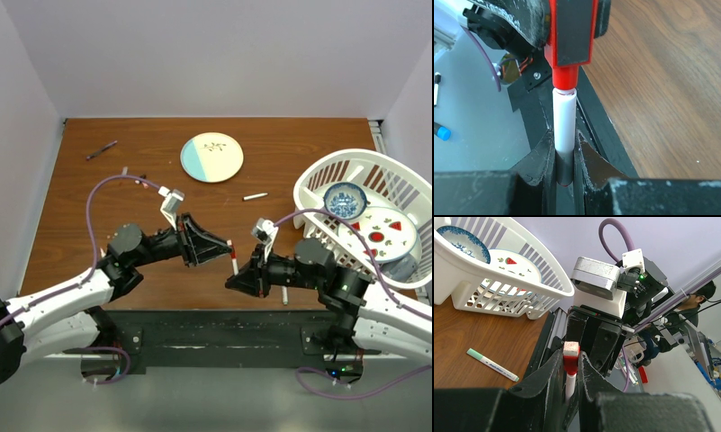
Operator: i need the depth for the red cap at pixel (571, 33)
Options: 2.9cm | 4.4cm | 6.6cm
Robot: 6.6cm
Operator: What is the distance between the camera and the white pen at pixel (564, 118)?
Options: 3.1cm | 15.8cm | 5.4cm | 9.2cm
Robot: 9.2cm
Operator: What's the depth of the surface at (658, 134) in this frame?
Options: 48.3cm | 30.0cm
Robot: 30.0cm
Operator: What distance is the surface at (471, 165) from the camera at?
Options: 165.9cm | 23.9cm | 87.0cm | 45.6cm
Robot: 45.6cm
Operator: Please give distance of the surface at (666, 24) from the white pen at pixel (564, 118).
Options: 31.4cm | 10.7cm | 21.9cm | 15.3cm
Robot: 31.4cm
